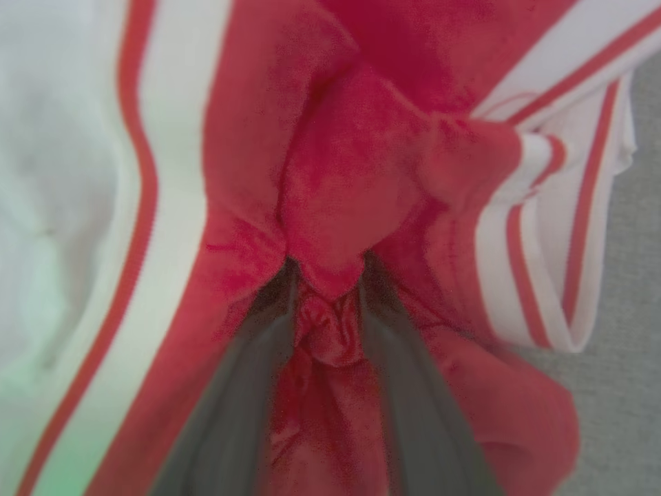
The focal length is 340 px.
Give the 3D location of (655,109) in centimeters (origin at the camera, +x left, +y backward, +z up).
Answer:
(-10.6, -10.1, 4.5)

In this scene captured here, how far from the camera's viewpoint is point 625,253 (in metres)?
0.102

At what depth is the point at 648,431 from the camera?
0.338 ft

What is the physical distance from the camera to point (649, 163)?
0.101 metres

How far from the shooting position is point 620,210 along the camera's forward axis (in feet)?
0.335

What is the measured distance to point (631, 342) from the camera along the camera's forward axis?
0.337ft

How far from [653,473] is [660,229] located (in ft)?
0.267

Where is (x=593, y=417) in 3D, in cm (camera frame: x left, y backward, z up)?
(-8.5, -10.5, -5.5)

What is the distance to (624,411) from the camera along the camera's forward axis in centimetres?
10.4

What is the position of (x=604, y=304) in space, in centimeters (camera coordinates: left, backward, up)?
(-8.7, -10.3, -1.8)

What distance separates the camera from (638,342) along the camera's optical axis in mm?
102

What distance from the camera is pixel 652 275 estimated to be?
10.2 cm

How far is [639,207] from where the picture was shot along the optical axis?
10.2 centimetres
